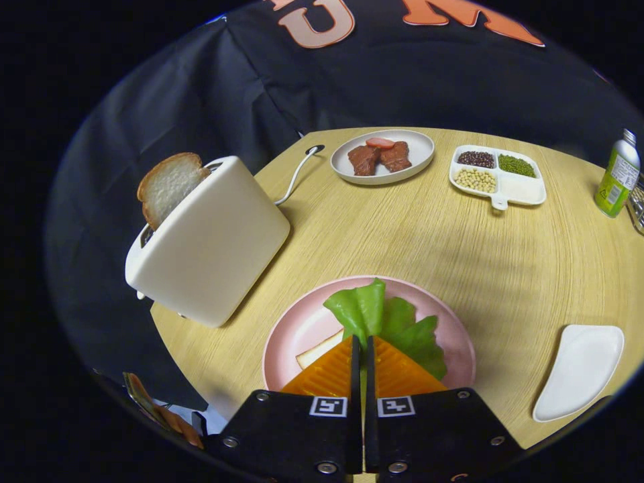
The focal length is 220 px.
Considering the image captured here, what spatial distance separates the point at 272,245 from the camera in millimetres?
309

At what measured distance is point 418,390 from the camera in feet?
0.222

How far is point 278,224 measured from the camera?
314mm

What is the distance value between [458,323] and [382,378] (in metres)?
0.105

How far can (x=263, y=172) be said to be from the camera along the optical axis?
60.3cm

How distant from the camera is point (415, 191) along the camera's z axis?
0.313m

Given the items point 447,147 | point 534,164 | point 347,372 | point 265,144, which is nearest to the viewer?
point 347,372

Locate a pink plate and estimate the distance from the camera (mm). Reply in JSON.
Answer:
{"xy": [291, 332], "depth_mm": 215}

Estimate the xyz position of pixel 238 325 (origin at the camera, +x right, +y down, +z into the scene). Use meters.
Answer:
(-0.127, 0.135, 0.281)

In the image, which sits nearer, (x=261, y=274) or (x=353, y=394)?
(x=353, y=394)

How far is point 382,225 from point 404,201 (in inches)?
2.35

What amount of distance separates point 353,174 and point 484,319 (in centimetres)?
34.3

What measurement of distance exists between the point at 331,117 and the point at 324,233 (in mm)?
770

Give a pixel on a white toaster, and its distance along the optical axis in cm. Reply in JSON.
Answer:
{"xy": [214, 238], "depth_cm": 23.7}

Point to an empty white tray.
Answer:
[578, 372]

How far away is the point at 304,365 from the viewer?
18.0 centimetres

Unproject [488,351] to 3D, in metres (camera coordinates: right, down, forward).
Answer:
(0.147, 0.118, 0.133)

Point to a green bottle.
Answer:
[618,176]

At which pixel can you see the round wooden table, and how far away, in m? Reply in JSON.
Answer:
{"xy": [465, 235], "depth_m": 0.228}

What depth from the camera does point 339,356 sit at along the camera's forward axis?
0.110 metres

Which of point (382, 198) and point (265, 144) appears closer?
point (382, 198)

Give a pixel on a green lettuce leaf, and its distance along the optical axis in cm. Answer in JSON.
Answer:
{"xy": [375, 315], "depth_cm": 14.3}

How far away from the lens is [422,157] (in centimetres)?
34.8
